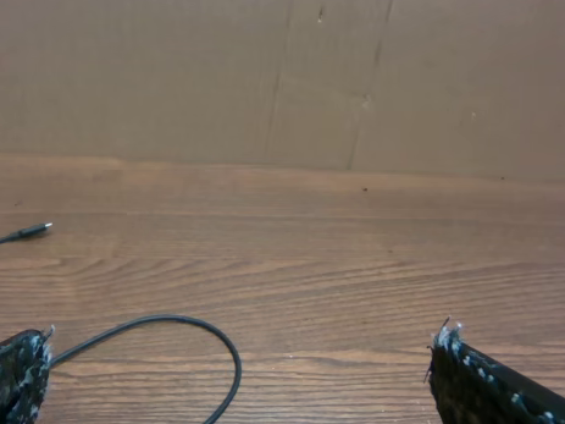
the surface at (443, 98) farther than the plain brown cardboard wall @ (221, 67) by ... 11 centimeters
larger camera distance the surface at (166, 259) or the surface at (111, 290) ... the surface at (166, 259)
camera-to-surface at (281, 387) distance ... 29 centimeters
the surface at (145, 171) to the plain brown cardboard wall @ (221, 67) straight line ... 18 centimeters
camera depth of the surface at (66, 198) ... 46 centimeters
